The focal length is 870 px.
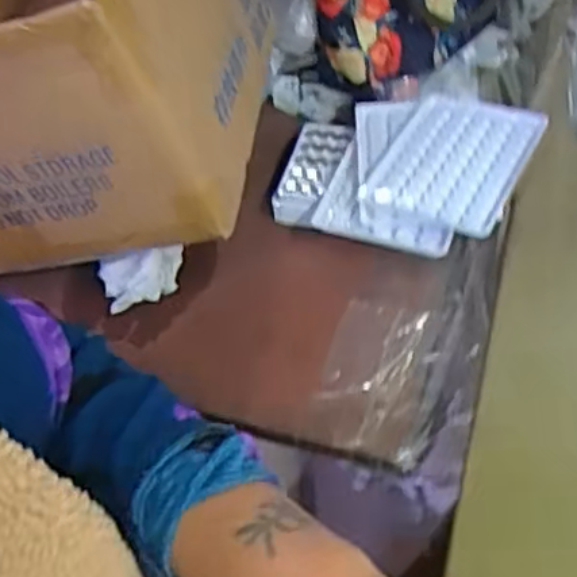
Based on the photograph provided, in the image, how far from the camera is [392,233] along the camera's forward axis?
576 millimetres

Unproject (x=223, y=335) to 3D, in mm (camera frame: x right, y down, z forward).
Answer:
(-42, 31, 568)

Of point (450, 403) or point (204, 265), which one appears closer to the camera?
point (450, 403)

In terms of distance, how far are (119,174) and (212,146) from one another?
56 millimetres

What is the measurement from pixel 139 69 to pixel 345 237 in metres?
0.21

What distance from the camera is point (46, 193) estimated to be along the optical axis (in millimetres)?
503

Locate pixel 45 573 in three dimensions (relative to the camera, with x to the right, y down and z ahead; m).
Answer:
(-0.082, 0.095, 0.298)

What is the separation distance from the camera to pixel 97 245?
537mm

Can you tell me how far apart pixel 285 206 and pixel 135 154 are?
0.537 feet

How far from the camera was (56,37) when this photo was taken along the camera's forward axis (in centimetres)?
41.5

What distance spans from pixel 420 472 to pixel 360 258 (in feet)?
0.54

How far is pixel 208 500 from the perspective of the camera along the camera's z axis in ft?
1.24

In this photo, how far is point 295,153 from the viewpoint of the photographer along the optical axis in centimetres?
63.6

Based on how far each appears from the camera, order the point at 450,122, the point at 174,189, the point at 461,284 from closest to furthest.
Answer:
the point at 174,189 < the point at 461,284 < the point at 450,122

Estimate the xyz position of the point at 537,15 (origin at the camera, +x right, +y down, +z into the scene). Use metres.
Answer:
(0.211, -0.232, 0.720)

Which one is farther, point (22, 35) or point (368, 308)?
point (368, 308)

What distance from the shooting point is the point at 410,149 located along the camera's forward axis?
2.034 ft

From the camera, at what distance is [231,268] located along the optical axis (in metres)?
0.61

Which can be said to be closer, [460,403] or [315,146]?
[460,403]

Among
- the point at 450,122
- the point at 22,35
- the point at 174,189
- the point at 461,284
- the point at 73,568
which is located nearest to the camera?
the point at 73,568

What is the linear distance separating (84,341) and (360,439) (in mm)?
171

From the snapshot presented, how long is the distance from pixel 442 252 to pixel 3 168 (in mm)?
275

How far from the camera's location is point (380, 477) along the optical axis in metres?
0.50
